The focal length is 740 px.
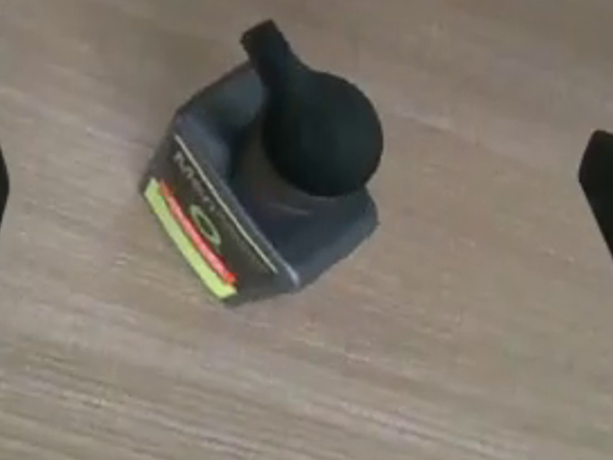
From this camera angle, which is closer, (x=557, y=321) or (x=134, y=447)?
(x=134, y=447)

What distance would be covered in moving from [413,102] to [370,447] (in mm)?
160

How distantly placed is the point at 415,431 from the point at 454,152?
5.15 inches

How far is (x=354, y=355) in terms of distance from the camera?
1.059 feet

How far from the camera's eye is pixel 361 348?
0.325 meters

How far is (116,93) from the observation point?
303 mm

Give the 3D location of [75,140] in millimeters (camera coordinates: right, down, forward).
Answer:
(-95, -37, 295)

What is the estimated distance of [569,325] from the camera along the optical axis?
14.43 inches

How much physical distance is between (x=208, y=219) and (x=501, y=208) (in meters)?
0.171

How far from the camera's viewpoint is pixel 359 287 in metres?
0.329

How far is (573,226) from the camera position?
0.377 meters

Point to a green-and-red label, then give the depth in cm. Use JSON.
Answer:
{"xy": [197, 228], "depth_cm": 26.2}

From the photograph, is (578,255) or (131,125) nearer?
(131,125)

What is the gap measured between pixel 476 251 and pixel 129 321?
165 millimetres

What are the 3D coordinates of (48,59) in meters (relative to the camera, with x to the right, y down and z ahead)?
(-0.108, -0.072, 0.296)

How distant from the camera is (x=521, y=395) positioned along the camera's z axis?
0.351 meters

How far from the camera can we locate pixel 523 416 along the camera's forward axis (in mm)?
349
